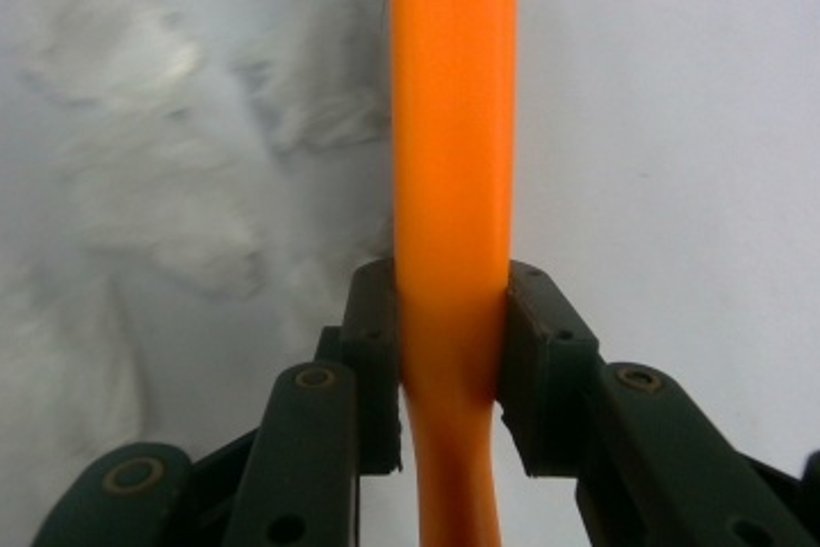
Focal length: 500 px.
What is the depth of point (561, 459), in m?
0.079
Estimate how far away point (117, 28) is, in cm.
12.6
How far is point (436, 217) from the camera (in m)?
0.086
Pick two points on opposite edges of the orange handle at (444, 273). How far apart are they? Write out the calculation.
Actual size ≈ 2.0 cm
Endpoints: (397, 273), (506, 273)
Apparent size = 506 − 397 = 109 px
